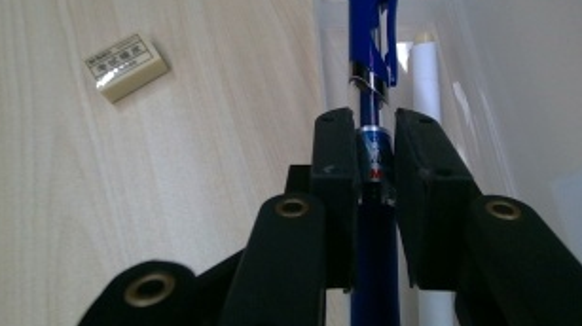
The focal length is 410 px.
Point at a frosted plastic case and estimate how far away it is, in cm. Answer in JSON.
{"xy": [563, 127], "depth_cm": 14.8}
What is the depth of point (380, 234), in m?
0.079
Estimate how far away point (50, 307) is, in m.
0.162
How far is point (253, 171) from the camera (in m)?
0.190
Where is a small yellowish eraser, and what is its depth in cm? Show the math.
Pixel: (126, 65)
Endpoints: (98, 81), (156, 52)
Size in pixels = √((156 − 98)² + (81 − 52)²) = 65 px
Physical size ≈ 2.9 cm
Distance = focal length × physical size ÷ size in pixels = 410 × 2.9 ÷ 65 = 18.3 cm
